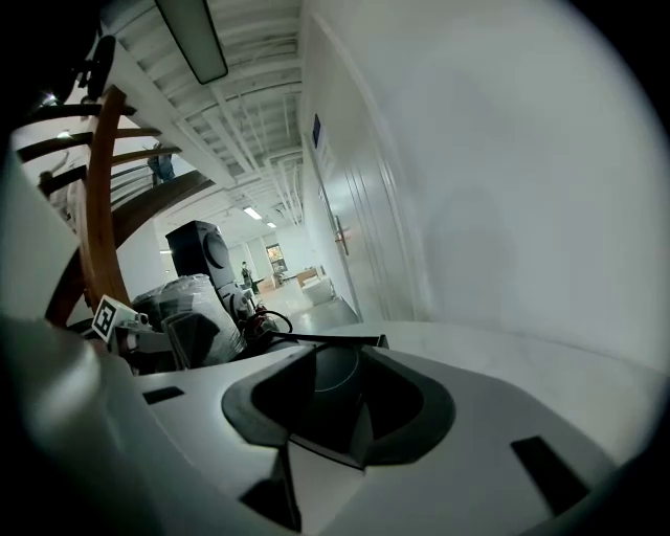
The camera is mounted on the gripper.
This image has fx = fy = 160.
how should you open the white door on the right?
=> by its metal handle
Tell me the distance from the camera to the box at (314, 339). (Unit: centimeters) Tell me briefly.
=> I'd estimate 24 centimeters.
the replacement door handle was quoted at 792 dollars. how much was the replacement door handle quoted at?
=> it was quoted at 792 dollars.
Camera distance of the point at (339, 171)? (Unit: centimeters) Tell me briefly.
=> It's 86 centimeters away.
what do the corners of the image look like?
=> dark, almost black
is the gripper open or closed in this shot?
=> i can't tell for sure from this view.
